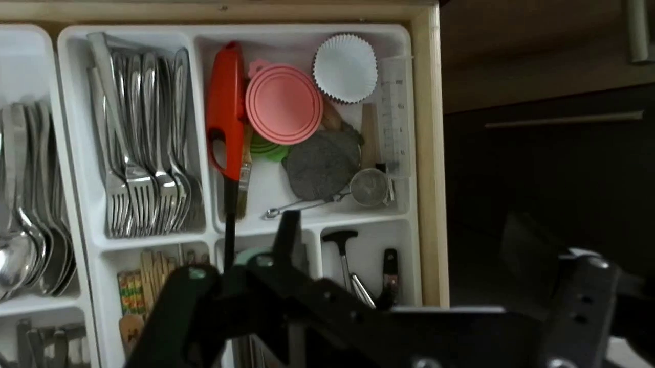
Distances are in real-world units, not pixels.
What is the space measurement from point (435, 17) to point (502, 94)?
1.537 ft

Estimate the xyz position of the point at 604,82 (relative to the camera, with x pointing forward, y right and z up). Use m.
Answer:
(0.571, 0.417, 0.157)

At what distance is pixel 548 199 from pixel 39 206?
74.6 centimetres

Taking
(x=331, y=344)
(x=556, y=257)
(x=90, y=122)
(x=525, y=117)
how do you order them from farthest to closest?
(x=525, y=117)
(x=90, y=122)
(x=556, y=257)
(x=331, y=344)

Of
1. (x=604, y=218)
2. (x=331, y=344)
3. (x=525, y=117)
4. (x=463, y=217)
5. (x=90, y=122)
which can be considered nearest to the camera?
(x=331, y=344)

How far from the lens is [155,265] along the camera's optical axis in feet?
1.430

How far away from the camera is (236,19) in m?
0.390

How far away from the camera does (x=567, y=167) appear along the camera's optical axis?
2.052ft

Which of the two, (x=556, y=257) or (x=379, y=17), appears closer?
(x=556, y=257)

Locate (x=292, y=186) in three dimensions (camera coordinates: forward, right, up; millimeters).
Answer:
(455, -45, -2)

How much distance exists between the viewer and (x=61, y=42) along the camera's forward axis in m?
0.363

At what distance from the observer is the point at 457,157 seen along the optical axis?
0.938m

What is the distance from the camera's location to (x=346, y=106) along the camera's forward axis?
1.521 ft

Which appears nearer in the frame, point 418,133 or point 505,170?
point 418,133

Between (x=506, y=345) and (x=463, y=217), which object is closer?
(x=506, y=345)

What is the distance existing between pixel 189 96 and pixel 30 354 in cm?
33.8

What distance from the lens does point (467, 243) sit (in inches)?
35.48

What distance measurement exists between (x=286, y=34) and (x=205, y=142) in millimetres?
146

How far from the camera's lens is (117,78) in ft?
1.285

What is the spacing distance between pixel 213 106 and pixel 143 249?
18.4cm

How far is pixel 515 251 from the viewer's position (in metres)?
0.149

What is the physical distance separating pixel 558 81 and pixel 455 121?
30.2 centimetres

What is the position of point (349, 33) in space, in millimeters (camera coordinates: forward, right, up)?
(420, 22, 170)
